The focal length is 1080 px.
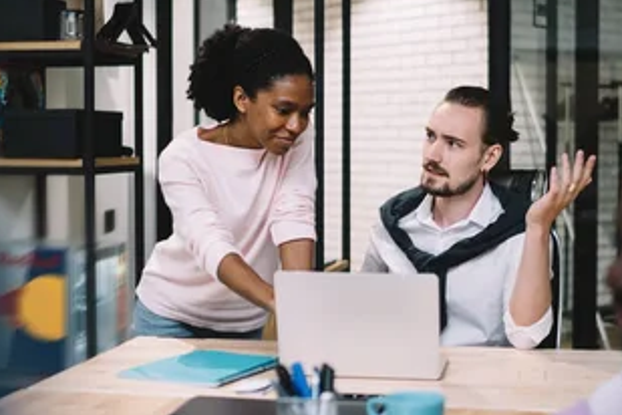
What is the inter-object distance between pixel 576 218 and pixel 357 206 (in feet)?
6.31

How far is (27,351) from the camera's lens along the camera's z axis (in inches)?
13.0

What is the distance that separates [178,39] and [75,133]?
4.90 feet

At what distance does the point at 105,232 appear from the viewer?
40 centimetres

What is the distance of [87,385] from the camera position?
5.67ft

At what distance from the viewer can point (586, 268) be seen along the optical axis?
165 inches

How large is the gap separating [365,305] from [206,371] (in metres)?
0.30

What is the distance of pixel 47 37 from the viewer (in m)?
3.18

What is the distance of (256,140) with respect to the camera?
2.46 m

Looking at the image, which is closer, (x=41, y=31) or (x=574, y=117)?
(x=41, y=31)

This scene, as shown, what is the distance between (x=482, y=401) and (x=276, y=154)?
96 centimetres

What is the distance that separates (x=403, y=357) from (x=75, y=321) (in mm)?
1419

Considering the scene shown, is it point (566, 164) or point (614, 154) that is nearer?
point (566, 164)

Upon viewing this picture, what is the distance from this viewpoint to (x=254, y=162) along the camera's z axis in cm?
247

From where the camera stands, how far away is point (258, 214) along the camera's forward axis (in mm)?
2479

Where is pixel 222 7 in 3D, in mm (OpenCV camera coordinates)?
(-536, -1212, 6542)

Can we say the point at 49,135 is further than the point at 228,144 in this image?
Yes

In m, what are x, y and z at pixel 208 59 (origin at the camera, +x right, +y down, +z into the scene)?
(-0.25, -0.36, 2.61)

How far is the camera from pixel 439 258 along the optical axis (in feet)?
7.62

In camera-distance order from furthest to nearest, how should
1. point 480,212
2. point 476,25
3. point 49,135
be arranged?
point 476,25
point 49,135
point 480,212

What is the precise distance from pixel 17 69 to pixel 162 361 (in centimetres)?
161

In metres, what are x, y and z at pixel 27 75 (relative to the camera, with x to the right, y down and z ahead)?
(-0.86, -0.40, 3.31)

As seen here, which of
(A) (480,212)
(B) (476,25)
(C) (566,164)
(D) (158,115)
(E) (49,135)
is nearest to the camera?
(C) (566,164)
